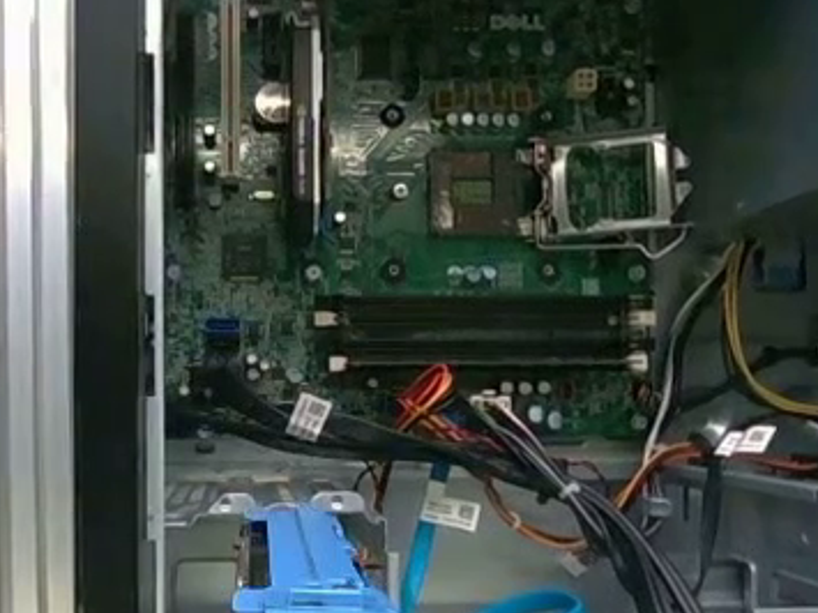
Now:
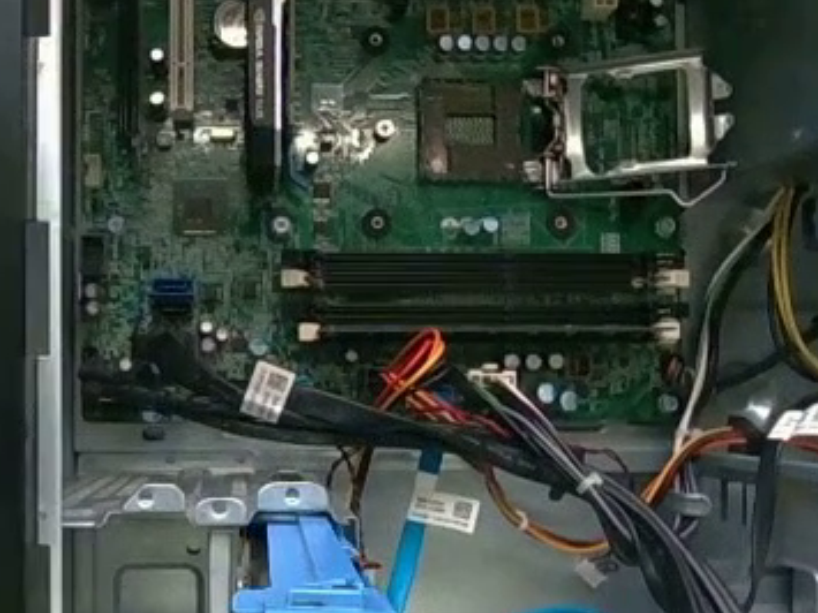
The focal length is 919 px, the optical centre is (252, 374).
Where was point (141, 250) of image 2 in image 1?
[195, 293]
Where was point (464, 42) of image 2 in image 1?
[467, 118]
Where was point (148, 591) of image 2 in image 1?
[198, 580]
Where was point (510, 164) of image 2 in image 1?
[505, 221]
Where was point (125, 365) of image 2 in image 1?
[183, 391]
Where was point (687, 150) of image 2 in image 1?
[655, 210]
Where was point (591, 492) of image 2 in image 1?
[570, 497]
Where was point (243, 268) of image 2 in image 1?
[281, 309]
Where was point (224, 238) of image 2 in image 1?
[265, 283]
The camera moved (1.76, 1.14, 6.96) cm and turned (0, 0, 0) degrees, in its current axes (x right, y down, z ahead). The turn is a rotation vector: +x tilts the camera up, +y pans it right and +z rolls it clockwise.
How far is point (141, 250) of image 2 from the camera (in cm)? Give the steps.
Match in image 1: (195, 293)
Lens distortion: small
Corrected for the turn = (195, 293) rotated by (0, 0, 0) degrees = (195, 293)
Parallax in x = 195 - 141 = 54 px
Pixels from centre = 195 - 252 = -57 px
Depth = (focal length * move right - pixels from centre * move ahead) / parallax = (919 * 1.76 - (-57) * 6.96) / 54 = (1617.44 - (-396.72)) / 54 = 2014.16 / 54 = 37.3 cm
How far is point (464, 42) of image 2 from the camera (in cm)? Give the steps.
Match in image 1: (467, 118)
Lens distortion: small
Corrected for the turn = (467, 118) rotated by (0, 0, 0) degrees = (467, 118)
Parallax in y = 118 - 42 = 76 px
Pixels from centre = 118 - 374 = -256 px
Depth = (focal length * move down - pixels from centre * move ahead) / parallax = (919 * 1.14 - (-256) * 6.96) / 76 = (1047.66 - (-1781.76)) / 76 = 2829.42 / 76 = 37.2 cm
